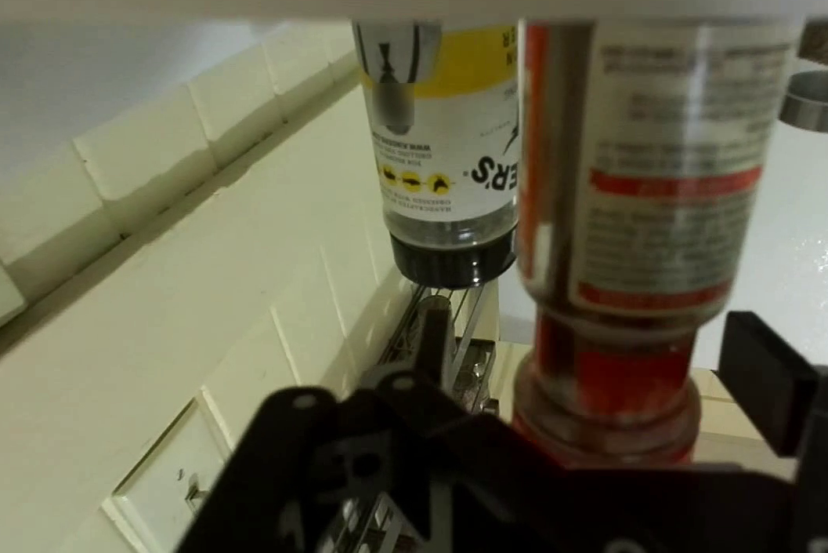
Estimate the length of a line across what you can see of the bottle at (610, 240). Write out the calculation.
True span ≈ 3.8 cm
Edges: (517, 239), (744, 243)
Span in pixels = √((744 - 517)² + (243 - 239)²) = 227 px
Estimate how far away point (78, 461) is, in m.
0.269
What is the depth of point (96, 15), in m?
0.071
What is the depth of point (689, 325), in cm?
10.0
